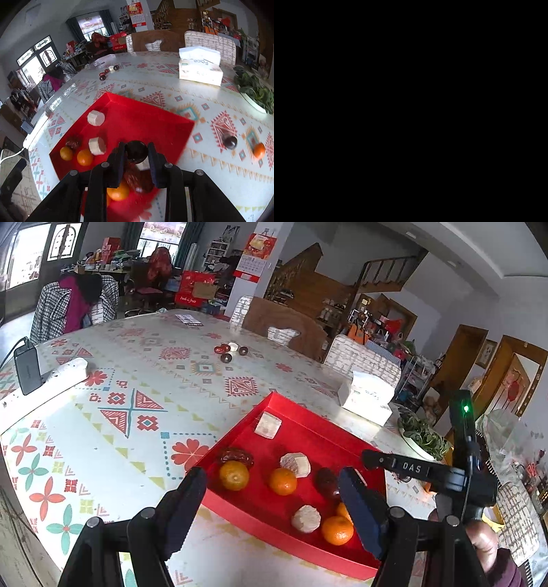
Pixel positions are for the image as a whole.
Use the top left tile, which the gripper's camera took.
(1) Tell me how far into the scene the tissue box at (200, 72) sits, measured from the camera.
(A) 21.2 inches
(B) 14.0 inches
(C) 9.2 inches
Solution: (C) 9.2 inches
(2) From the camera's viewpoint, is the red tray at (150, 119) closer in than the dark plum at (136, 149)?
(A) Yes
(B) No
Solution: (B) No
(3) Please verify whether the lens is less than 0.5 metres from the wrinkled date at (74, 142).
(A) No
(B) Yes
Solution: (B) Yes
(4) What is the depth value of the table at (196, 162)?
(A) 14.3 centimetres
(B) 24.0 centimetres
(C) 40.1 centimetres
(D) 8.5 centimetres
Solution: (A) 14.3 centimetres
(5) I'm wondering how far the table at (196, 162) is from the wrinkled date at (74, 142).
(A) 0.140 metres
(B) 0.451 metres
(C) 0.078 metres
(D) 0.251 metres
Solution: (D) 0.251 metres
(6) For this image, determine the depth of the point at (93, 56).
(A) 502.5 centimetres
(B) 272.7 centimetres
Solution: (B) 272.7 centimetres
